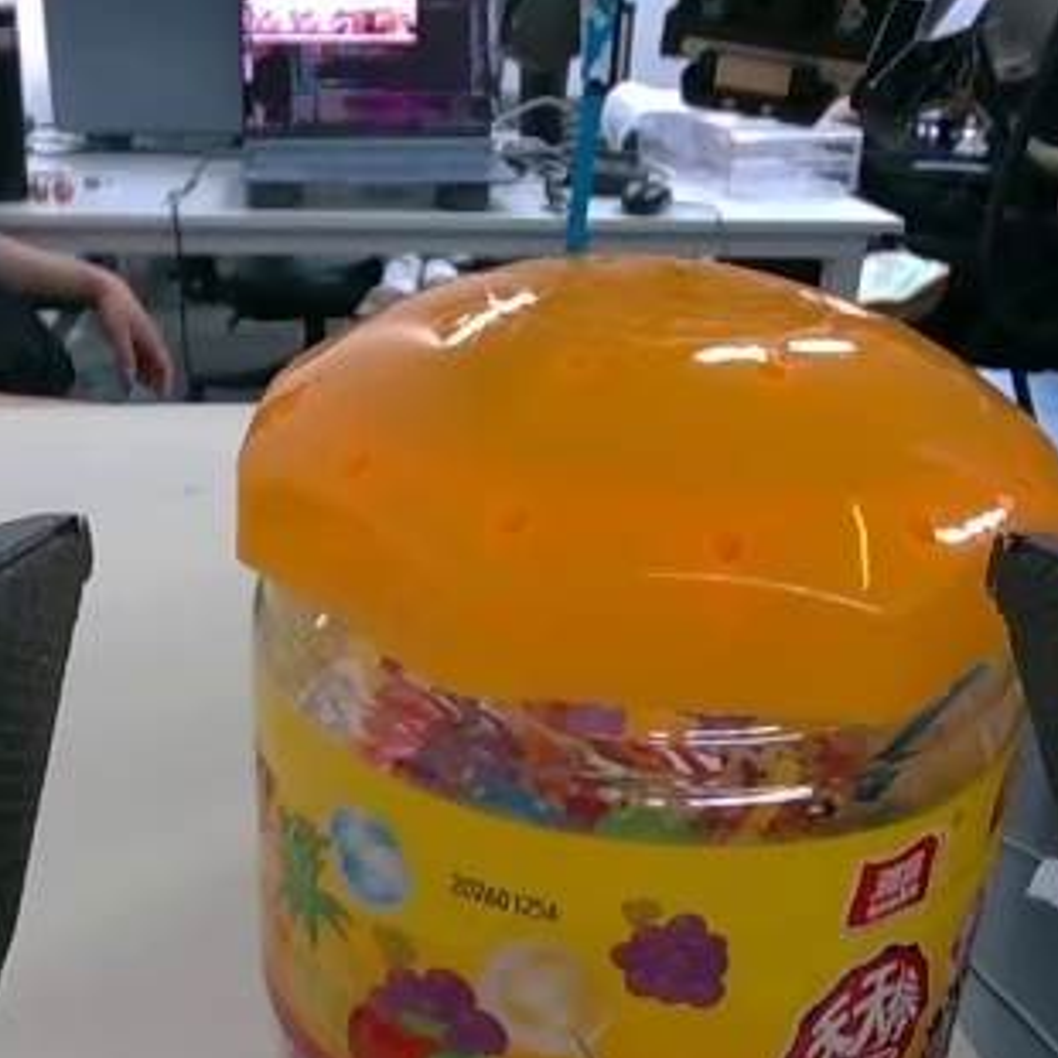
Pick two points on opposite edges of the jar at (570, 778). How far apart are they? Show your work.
Real size ≈ 12.4 cm
Endpoints: (257, 778), (1008, 778)
Size in pixels = 1008 - 257 = 751 px
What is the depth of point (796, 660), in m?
0.177
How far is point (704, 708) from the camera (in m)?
0.182
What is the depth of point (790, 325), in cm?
21.7
